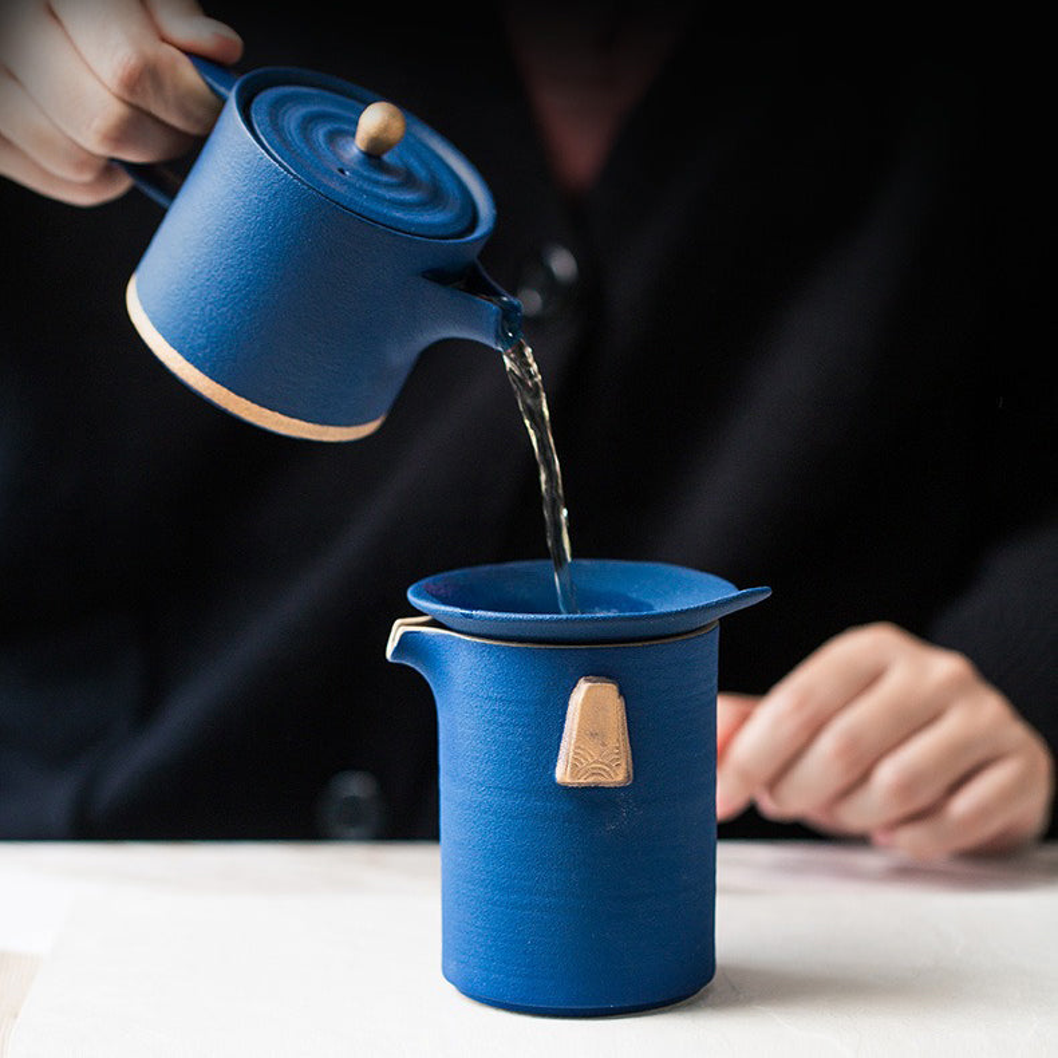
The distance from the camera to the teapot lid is 59.4 cm.
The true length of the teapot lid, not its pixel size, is 6.4 cm.
